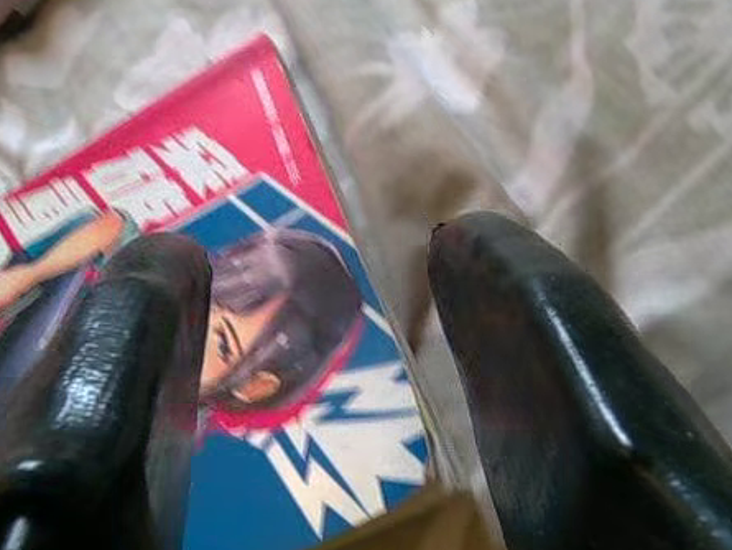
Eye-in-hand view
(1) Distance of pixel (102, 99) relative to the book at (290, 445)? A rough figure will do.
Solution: ~16 centimetres.
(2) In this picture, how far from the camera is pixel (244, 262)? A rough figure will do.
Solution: ~16 centimetres.
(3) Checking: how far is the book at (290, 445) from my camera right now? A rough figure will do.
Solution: ~13 centimetres.
